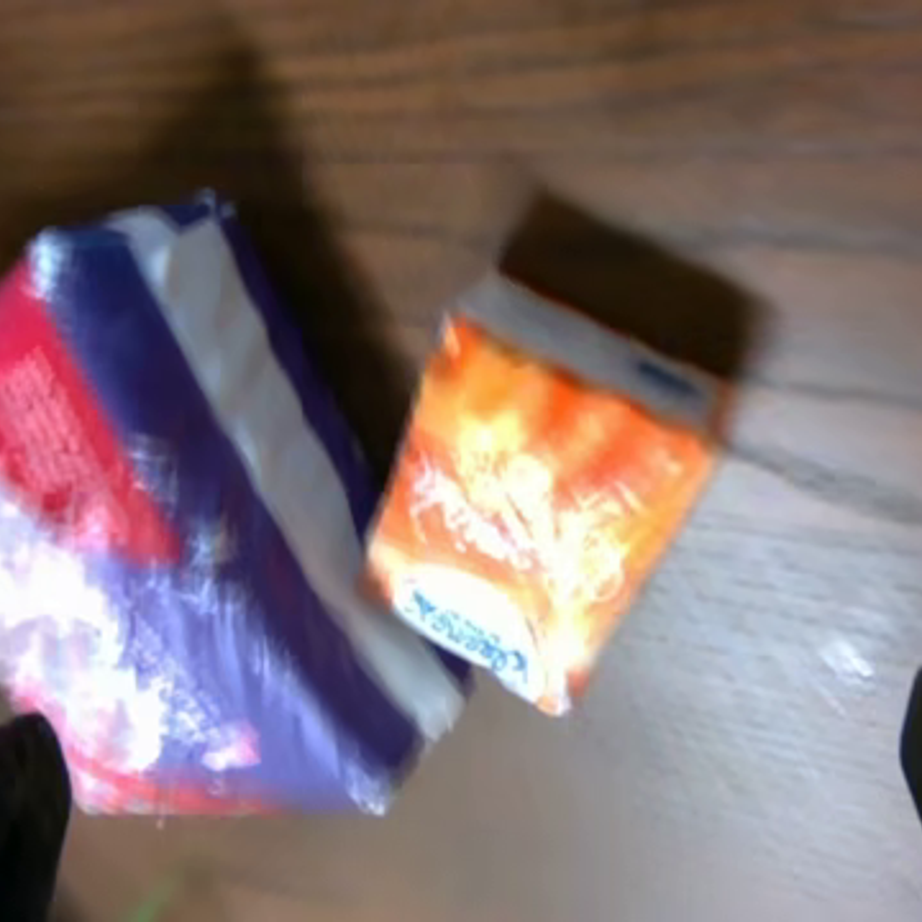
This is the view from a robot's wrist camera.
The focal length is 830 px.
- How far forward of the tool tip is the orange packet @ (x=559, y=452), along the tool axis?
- 2.0 inches
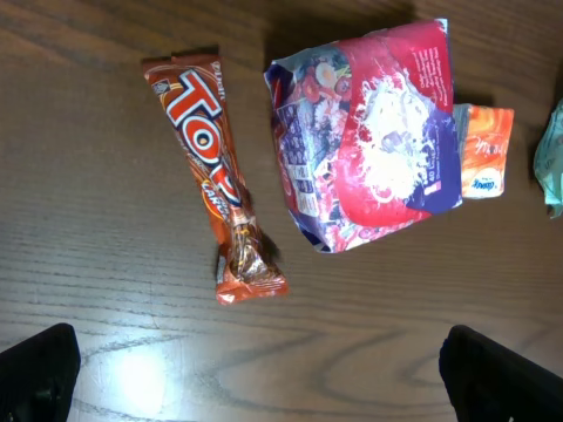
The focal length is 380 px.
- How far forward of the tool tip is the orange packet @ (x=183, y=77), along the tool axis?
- 6.9 inches
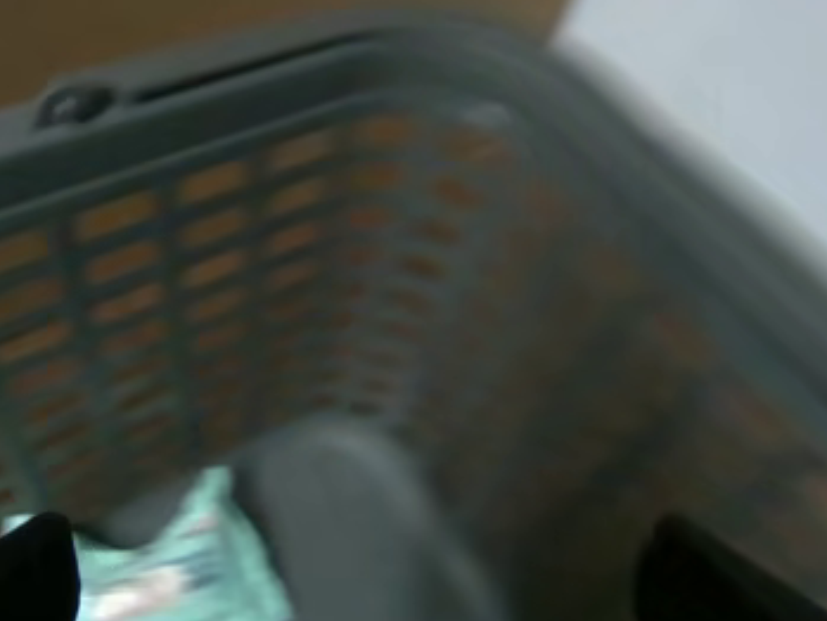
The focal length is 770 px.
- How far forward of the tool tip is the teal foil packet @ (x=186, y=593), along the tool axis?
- 7.2 inches
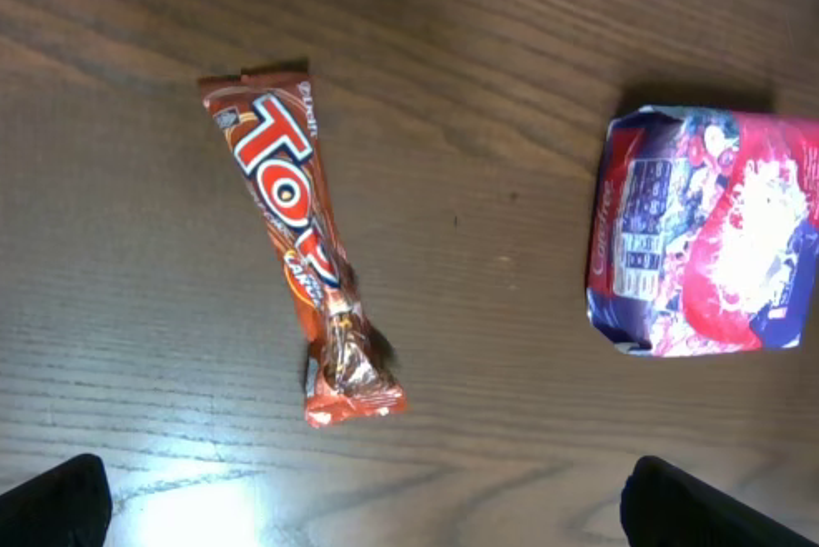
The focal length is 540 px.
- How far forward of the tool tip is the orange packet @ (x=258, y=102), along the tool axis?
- 6.9 inches
